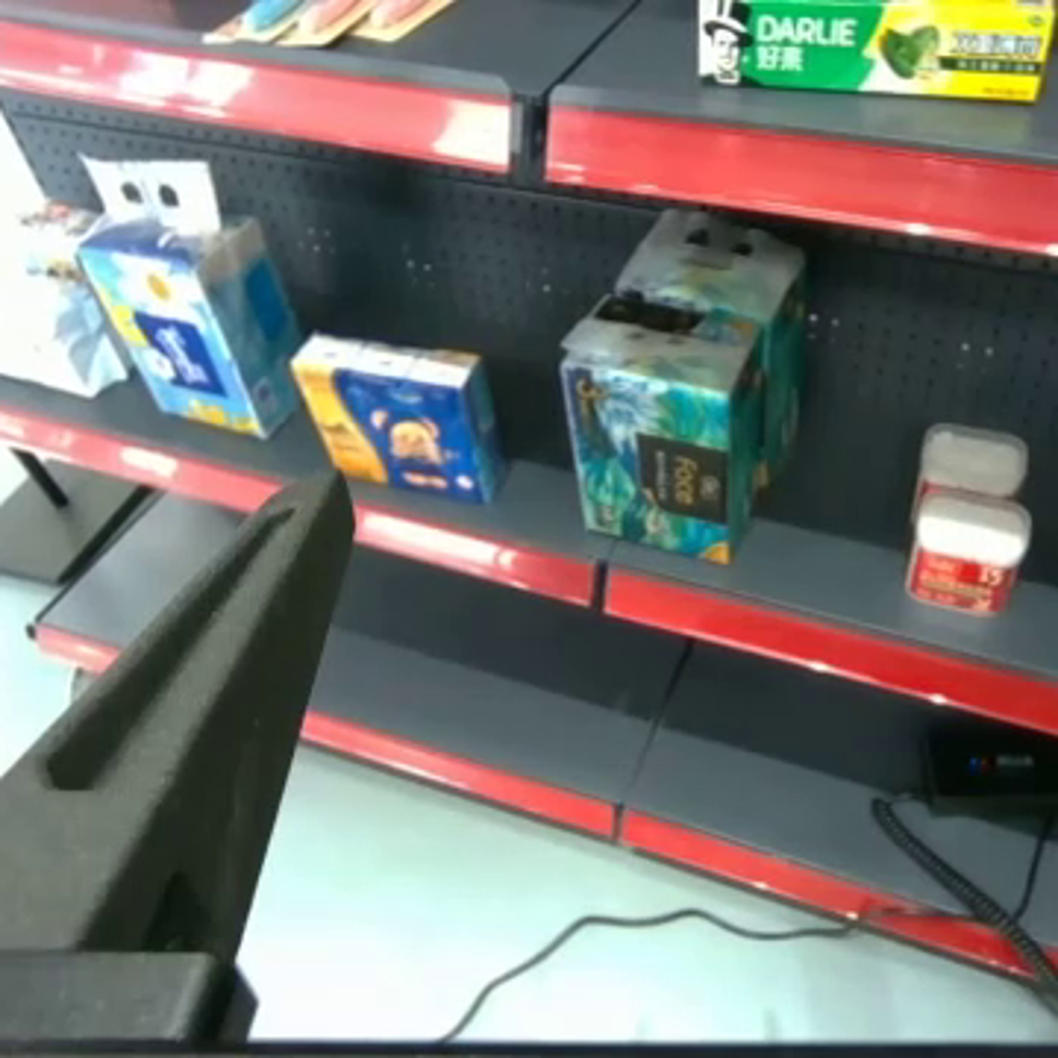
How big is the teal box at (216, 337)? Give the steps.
Actual size ≈ 19.8 cm
Opposite edges: (158, 225), (267, 433)
Size in the image = √((267 − 158)² + (433 − 225)²) = 235 px
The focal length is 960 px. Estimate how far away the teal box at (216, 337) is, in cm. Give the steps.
Depth = focal length × actual size / size in the image = 960 × 19.8 / 235 = 80.9 cm
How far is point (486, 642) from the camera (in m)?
1.153
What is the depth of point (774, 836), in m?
0.999
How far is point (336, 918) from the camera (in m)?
1.146
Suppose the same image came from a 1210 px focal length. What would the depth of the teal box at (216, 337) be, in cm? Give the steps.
Depth = focal length × actual size / size in the image = 1210 × 19.8 / 235 = 101.9 cm
